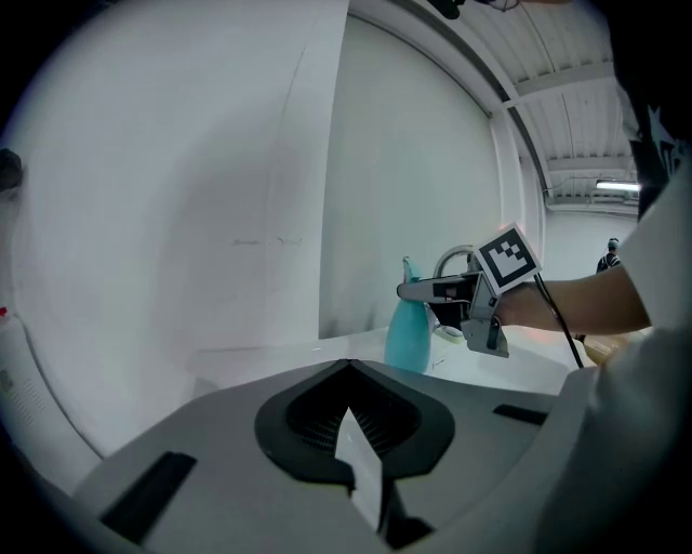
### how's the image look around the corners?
dark, heavy fisheye vignetting

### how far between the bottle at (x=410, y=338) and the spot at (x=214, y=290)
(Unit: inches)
Best guess: 13.2 in.

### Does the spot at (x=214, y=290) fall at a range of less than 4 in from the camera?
No.

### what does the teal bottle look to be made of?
plastic, by the look of it

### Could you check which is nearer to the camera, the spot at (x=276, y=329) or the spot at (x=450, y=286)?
The spot at (x=450, y=286) sits closer.

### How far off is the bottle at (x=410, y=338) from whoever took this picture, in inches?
10.0 in from the camera.

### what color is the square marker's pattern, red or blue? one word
Black

